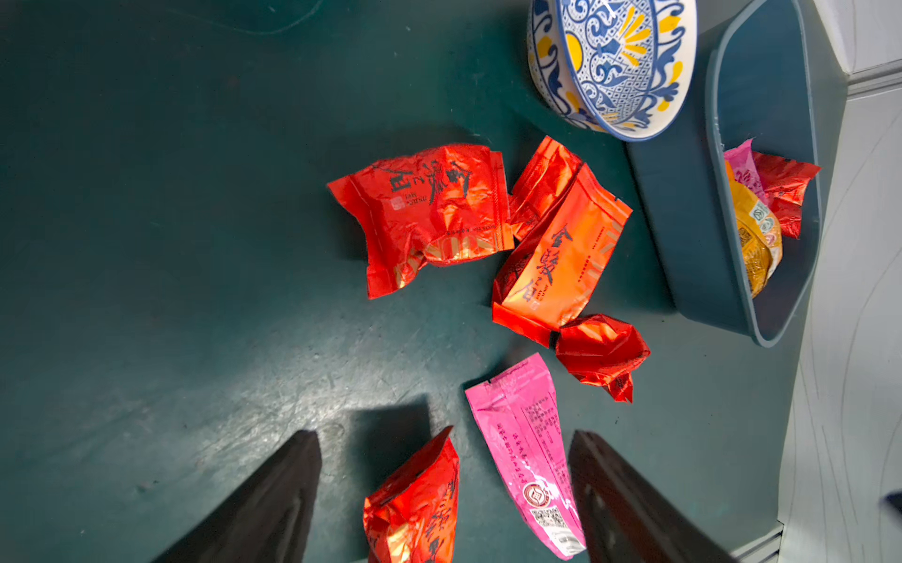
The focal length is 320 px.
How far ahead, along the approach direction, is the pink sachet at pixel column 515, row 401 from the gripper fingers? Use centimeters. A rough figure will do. 8 cm along the approach axis.
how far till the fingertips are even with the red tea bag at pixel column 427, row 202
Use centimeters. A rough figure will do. About 8 cm along the axis.
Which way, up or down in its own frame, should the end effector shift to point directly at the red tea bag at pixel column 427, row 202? In the gripper's own frame, pointing straight at the red tea bag at pixel column 427, row 202 requires the gripper to move up.
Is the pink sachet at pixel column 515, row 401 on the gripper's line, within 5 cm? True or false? false
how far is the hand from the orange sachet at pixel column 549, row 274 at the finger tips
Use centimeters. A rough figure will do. 12 cm in a straight line.
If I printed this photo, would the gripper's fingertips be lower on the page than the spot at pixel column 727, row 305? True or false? True.
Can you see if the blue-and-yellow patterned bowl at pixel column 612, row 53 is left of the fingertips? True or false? false
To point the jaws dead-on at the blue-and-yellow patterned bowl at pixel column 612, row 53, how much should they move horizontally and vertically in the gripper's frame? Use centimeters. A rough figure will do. Go 11 cm right and 12 cm up.
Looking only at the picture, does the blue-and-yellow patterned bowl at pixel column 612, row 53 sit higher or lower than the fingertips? In the picture, the blue-and-yellow patterned bowl at pixel column 612, row 53 appears higher than the fingertips.
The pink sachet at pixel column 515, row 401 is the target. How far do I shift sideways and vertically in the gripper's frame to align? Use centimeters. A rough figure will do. It's 4 cm right and 7 cm down in the gripper's frame.
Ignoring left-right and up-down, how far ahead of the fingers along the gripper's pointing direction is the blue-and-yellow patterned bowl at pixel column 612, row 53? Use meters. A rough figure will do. 0.19 m in the pointing direction.
